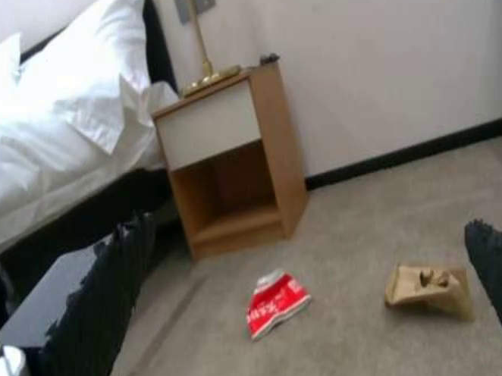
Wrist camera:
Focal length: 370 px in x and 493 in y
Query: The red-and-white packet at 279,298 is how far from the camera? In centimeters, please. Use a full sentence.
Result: Seen from the camera, the red-and-white packet at 279,298 lies at a depth of 91.4 centimeters.
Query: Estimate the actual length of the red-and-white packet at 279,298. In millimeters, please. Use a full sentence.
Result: Physically, the red-and-white packet at 279,298 is about 145 millimeters in length.
